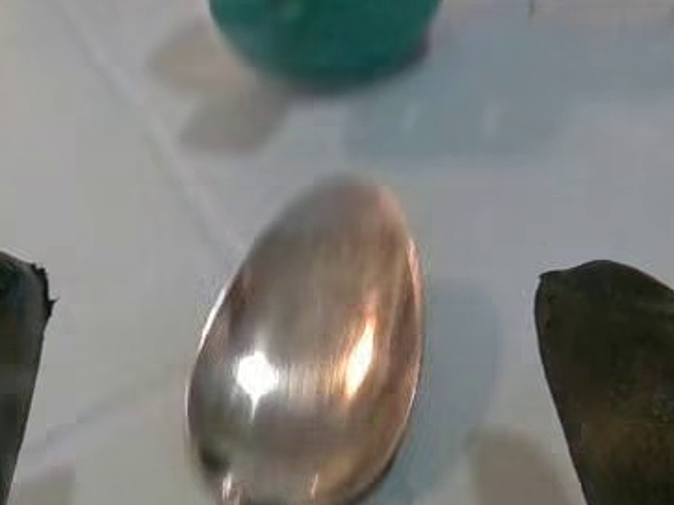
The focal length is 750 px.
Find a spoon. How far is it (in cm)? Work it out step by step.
Position in the image: (301, 387)
Edge pixels: (188, 430), (381, 476)
Size in the image = √((381 − 188)² + (476 − 430)²) = 198 px
Physical size ≈ 3.2 cm
Distance = focal length × physical size / size in the image = 750 × 3.2 / 198 = 12.1 cm
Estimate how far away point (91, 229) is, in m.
0.19
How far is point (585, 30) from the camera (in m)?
0.22
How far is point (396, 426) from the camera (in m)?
0.11
